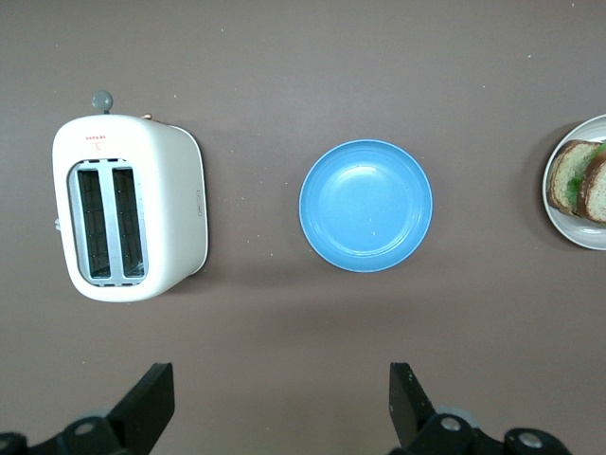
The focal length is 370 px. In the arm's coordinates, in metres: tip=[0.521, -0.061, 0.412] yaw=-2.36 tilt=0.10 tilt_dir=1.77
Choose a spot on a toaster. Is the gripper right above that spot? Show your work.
Toaster: at (129, 172)
Where the gripper would land: (314, 225)
Gap right in the image ~ -0.217 m
Gap up in the image ~ 0.088 m
Image right, in the arm's axes = (cos(yaw), sin(yaw)) = (cos(-2.36), sin(-2.36)) = (-0.710, -0.704)
Image up, in the arm's axes = (-sin(yaw), cos(yaw)) = (0.704, -0.710)
Move = gap right * image right + gap up * image up = -0.217 * (-0.710, -0.704) + 0.088 * (0.704, -0.710) = (0.216, 0.090) m
Target = tip + move = (0.521, -0.061) + (0.216, 0.090) = (0.737, 0.029) m
Distance to move = sqrt(0.216**2 + 0.090**2) = 0.234 m
Lined up (within 0.02 m)? 0.234 >= 0.02, so no
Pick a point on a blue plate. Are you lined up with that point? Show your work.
Blue plate: at (365, 203)
Where the gripper would land: (314, 225)
Gap right in the image ~ 0.078 m
Gap up in the image ~ 0.033 m
Image right, in the arm's axes = (cos(yaw), sin(yaw)) = (cos(-2.36), sin(-2.36)) = (-0.710, -0.704)
Image up, in the arm's axes = (-sin(yaw), cos(yaw)) = (0.704, -0.710)
Move = gap right * image right + gap up * image up = 0.078 * (-0.710, -0.704) + 0.033 * (0.704, -0.710) = (-0.032, -0.078) m
Target = tip + move = (0.521, -0.061) + (-0.032, -0.078) = (0.489, -0.139) m
Distance to move = sqrt((-0.032)**2 + (-0.078)**2) = 0.084 m
Lined up (within 0.02 m)? 0.084 >= 0.02, so no
